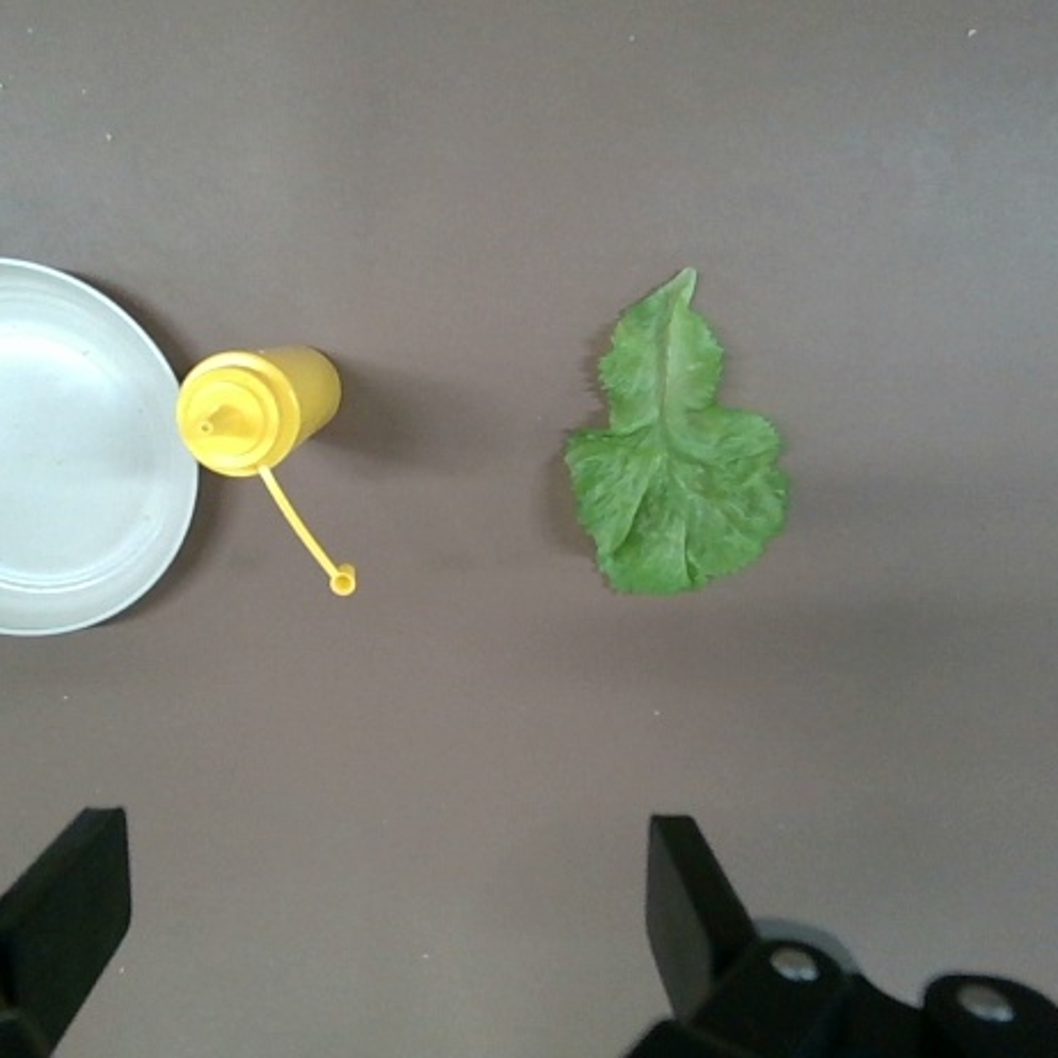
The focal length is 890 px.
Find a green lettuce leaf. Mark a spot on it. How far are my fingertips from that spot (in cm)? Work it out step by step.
Where the fingertips would meet: at (396, 834), depth ≈ 16.4 cm
Green lettuce leaf: at (681, 484), depth ≈ 46.8 cm
Forward = object depth − fingertip depth = 46.8 − 16.4 = 30.4 cm
Right of the fingertips ≈ 13.0 cm
Down from the fingertips ≈ -7.4 cm
Total distance = √(forward² + right² + down²) = √(30.4² + 13.0² + (-7.4)²) = 33.9 cm
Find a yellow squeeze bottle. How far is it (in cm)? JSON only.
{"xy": [253, 406], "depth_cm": 32.5}
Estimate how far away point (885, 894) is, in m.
0.537
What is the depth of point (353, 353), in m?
0.468
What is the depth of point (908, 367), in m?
0.465
